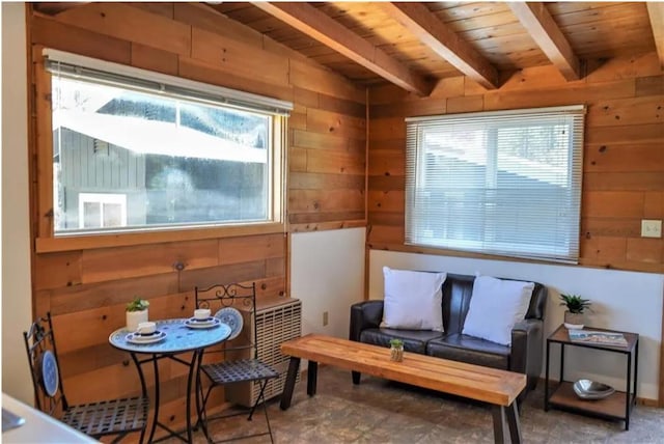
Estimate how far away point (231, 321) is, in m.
3.28
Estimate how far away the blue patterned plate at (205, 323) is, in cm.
291.8
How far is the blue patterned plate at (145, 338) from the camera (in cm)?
260.4
